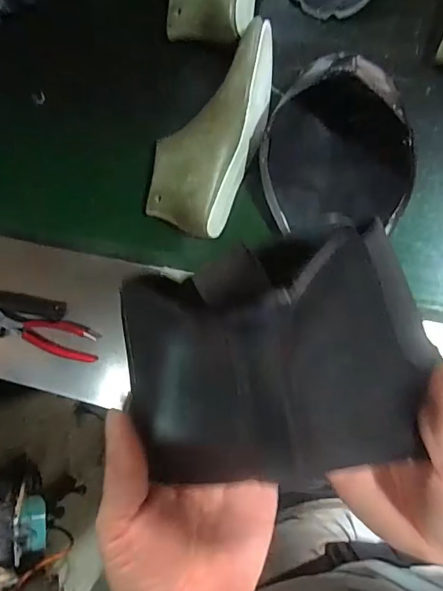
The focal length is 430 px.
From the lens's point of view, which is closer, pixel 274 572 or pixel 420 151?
pixel 274 572

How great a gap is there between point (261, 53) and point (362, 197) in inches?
8.80

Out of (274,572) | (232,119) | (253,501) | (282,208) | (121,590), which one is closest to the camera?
(121,590)

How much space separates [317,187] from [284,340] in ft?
1.56

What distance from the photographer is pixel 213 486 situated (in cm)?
23.5

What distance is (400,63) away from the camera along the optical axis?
1.872ft

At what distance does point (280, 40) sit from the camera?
599 mm

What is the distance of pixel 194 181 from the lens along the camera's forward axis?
0.56 meters

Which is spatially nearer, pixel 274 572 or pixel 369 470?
pixel 369 470

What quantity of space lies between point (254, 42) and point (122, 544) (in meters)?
0.54

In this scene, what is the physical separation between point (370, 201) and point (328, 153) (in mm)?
85

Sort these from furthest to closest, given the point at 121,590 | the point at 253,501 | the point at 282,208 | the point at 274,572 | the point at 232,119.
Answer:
the point at 282,208, the point at 232,119, the point at 274,572, the point at 253,501, the point at 121,590

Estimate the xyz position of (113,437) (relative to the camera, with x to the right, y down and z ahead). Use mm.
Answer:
(-50, 65, 197)

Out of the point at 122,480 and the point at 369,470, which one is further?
the point at 369,470

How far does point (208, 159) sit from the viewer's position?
55.6 cm

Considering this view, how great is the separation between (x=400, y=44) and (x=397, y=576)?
60.3 cm

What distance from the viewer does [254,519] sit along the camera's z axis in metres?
0.22

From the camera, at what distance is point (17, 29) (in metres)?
0.68

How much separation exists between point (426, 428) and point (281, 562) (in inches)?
8.42

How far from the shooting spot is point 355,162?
1.842 feet

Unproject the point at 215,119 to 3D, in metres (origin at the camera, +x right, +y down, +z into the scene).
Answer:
(-0.008, -0.226, 0.547)

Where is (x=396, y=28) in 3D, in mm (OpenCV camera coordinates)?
(230, -351, 561)

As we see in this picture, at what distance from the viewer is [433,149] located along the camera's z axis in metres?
0.57
